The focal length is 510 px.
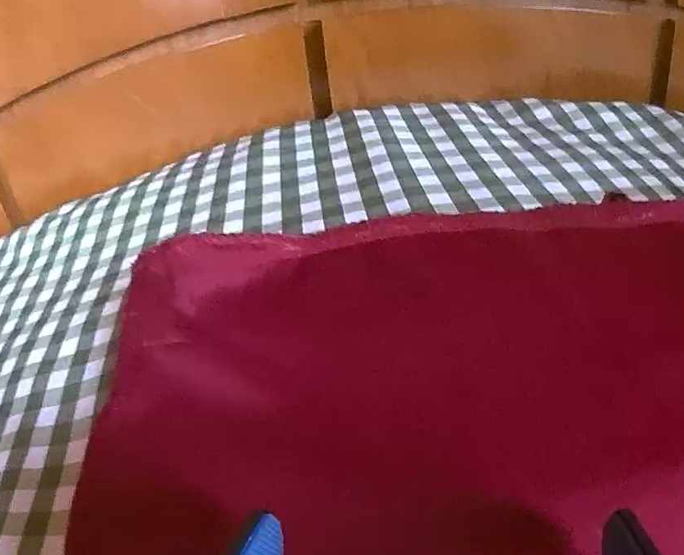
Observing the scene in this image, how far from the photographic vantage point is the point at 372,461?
0.506 ft

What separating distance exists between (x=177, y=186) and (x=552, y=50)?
1.348 ft

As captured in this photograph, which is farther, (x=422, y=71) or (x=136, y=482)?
(x=422, y=71)

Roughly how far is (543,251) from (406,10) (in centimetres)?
35.8

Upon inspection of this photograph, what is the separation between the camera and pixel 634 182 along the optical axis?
35.2cm

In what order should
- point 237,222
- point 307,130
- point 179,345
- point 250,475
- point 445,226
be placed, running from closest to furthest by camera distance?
point 250,475
point 179,345
point 445,226
point 237,222
point 307,130

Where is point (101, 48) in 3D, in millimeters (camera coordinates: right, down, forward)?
(-262, -254, 459)

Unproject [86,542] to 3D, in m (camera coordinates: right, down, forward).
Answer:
(-0.095, 0.084, 0.144)

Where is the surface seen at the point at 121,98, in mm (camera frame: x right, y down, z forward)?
(-244, -203, 495)

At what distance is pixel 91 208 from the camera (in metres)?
0.47

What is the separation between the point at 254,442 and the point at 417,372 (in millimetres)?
64

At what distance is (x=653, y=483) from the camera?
12.7 cm

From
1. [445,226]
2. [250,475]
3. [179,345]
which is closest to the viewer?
[250,475]

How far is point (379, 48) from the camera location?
1.610 ft

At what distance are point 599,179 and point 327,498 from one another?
0.33 meters

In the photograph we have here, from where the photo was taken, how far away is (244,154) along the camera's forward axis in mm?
461

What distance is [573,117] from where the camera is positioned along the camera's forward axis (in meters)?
0.45

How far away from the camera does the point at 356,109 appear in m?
0.50

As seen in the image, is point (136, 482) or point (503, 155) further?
point (503, 155)

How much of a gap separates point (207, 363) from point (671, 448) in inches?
7.15

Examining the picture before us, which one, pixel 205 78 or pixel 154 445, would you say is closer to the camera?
pixel 154 445

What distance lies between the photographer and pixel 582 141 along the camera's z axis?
16.42 inches
